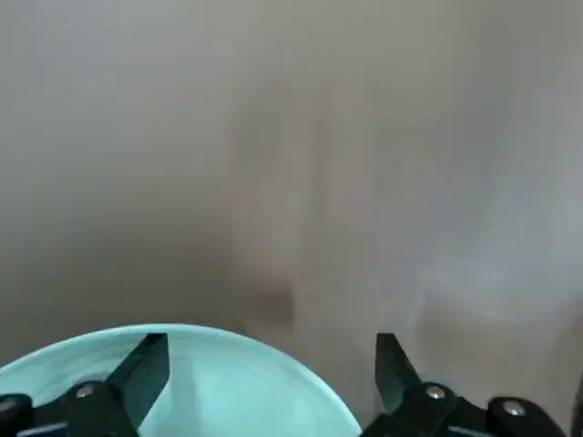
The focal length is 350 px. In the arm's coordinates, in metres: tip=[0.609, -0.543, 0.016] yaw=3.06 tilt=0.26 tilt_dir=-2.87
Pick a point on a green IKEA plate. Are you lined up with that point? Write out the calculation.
Green IKEA plate: pixel (233, 386)
Where the gripper would land: (274, 338)
Error right in the image: about -0.017 m
Error up in the image: about -0.019 m
Image right, in the arm's axes = (cos(yaw), sin(yaw)) = (cos(3.06), sin(3.06)) = (-0.997, 0.082)
Image up, in the arm's axes = (-sin(yaw), cos(yaw)) = (-0.082, -0.997)
Move = error right * image right + error up * image up = -0.017 * (-0.997, 0.082) + (-0.019) * (-0.082, -0.997) = (0.019, 0.018) m
New position = tip + move = (0.609, -0.543) + (0.019, 0.018) = (0.628, -0.525) m
Distance to move = sqrt(0.019^2 + 0.018^2) = 0.026 m
Lined up (within 0.02 m)? 0.026 >= 0.02, so no
